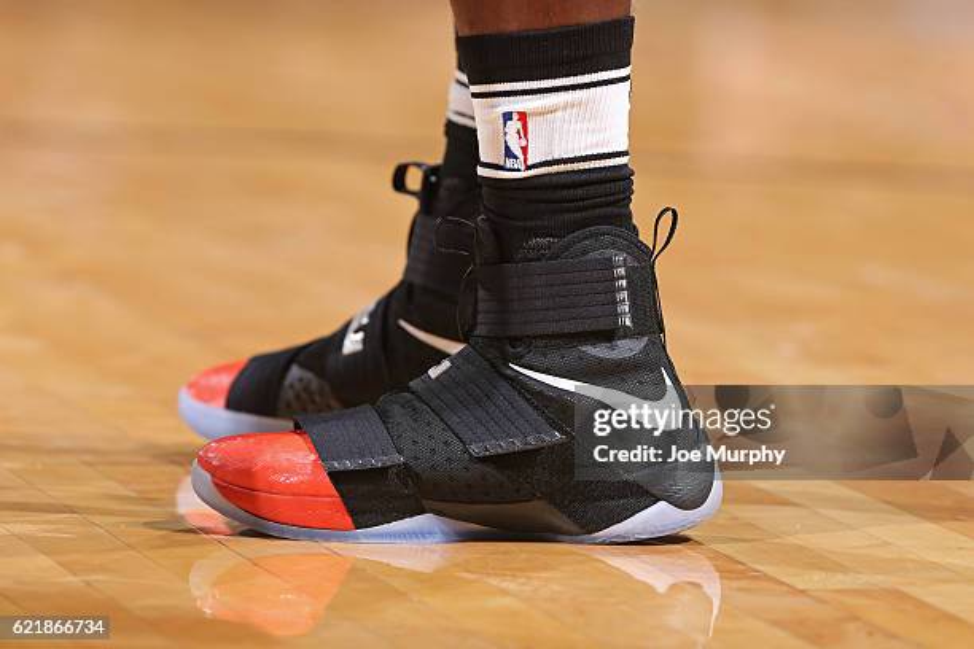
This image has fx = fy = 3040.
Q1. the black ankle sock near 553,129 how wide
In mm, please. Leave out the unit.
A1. 89

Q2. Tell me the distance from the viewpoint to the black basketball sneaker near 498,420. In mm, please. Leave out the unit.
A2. 1859

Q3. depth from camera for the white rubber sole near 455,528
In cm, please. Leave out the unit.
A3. 187.1

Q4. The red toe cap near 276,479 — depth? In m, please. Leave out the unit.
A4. 1.849

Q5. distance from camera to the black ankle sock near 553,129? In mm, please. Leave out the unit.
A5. 1843

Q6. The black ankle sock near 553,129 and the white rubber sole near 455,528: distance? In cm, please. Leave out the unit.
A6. 25.2

